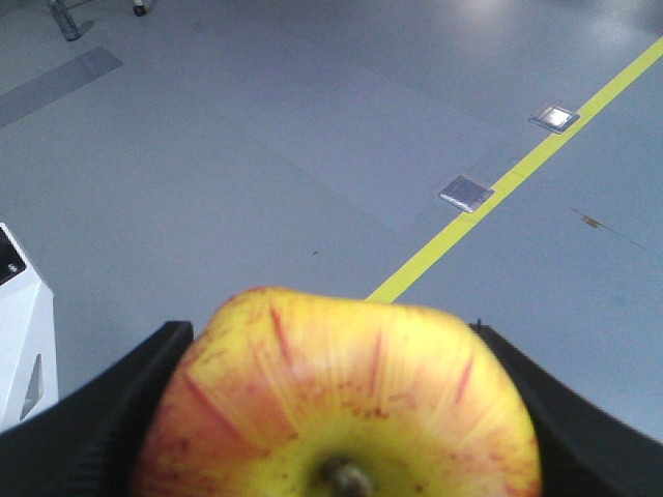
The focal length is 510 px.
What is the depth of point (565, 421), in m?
0.085
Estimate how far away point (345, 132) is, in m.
1.765
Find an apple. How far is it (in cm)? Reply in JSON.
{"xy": [305, 396], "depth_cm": 8.3}
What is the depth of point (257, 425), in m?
0.082
